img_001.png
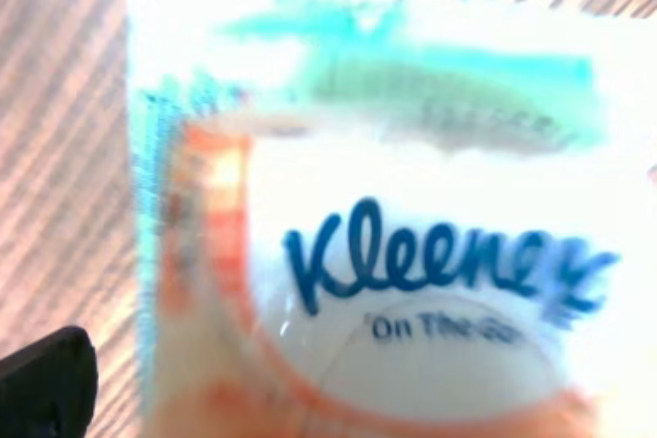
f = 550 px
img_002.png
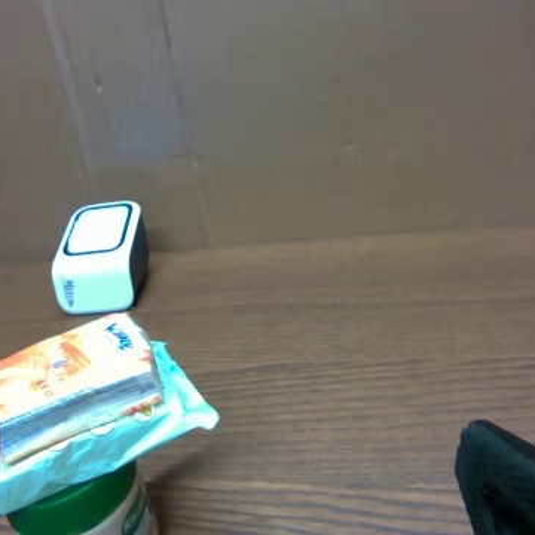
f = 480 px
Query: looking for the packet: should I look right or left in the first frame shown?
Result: right
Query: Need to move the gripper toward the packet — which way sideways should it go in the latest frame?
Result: left
